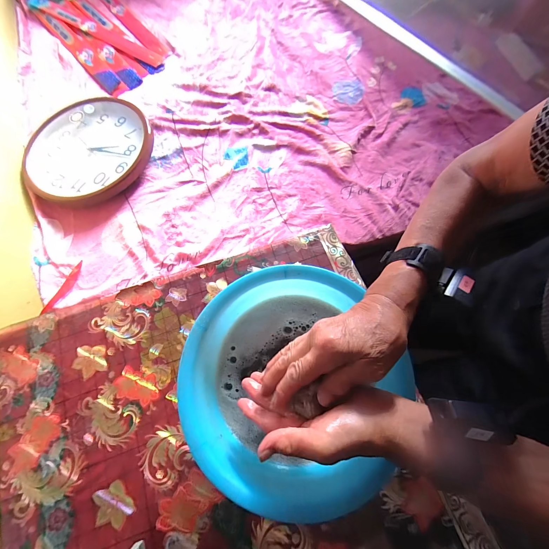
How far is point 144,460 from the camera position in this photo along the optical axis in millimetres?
389

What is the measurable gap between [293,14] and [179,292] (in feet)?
3.277

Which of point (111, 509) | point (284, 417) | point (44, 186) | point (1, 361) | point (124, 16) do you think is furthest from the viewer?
point (124, 16)

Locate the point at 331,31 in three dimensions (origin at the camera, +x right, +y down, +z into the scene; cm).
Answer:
(18.4, -78.0, 82.9)

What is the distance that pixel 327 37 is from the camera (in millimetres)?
826

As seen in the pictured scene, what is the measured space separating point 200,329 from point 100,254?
400 mm

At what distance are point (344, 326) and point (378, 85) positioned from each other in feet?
2.727

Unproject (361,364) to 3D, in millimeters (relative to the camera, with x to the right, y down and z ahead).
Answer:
(86, 89, 255)

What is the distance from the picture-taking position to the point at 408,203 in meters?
0.637

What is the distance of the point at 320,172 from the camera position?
657mm

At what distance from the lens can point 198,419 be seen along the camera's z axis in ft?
1.090

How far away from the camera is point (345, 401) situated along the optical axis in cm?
26.7

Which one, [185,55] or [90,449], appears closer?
[90,449]

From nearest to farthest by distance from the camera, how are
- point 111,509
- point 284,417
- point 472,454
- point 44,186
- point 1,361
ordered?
point 472,454, point 284,417, point 111,509, point 1,361, point 44,186

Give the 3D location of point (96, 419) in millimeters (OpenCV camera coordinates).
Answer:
(-281, 229, 407)

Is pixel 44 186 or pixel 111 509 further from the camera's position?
pixel 44 186

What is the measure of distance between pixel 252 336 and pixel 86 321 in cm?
30.1

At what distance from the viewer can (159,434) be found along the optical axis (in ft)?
1.314

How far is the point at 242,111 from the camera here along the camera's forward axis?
2.365 feet

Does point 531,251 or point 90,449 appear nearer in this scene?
point 90,449

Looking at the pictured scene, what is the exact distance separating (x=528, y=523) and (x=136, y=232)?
2.415 ft

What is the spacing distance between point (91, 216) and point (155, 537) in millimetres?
645

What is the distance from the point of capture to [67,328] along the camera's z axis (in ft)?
1.485
